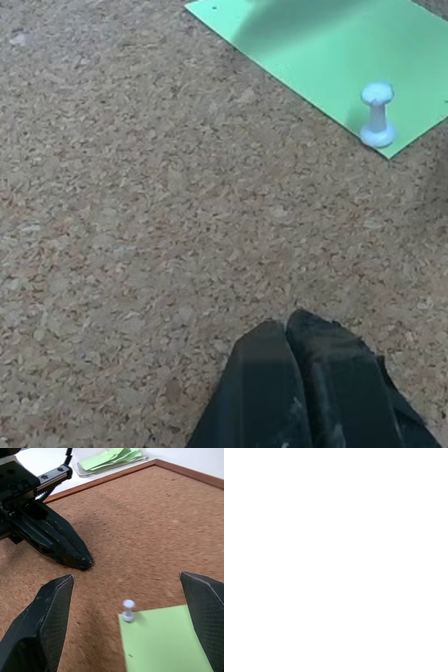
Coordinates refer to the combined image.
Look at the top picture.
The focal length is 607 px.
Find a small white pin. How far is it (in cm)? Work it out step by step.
Pixel: (377, 115)
Endpoints: (377, 83), (377, 148)
Apparent size = 148 - 83 = 65 px
True size: about 1.4 cm
Depth = focal length * true size / apparent size = 607 * 1.4 / 65 = 13.1 cm
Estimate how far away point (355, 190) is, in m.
0.13
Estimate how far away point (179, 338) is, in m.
0.11
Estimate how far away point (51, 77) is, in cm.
14.5
